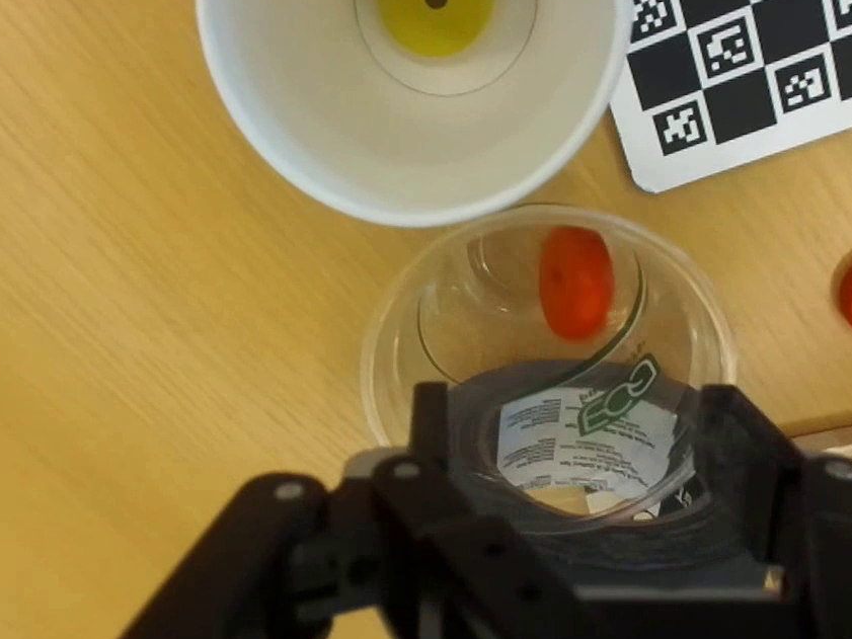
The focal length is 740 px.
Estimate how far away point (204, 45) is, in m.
0.161
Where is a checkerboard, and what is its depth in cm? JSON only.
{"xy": [790, 45], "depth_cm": 24.0}
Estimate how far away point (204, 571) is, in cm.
9.7
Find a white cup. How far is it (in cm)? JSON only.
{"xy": [417, 139], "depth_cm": 21.8}
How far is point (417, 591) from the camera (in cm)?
10.3
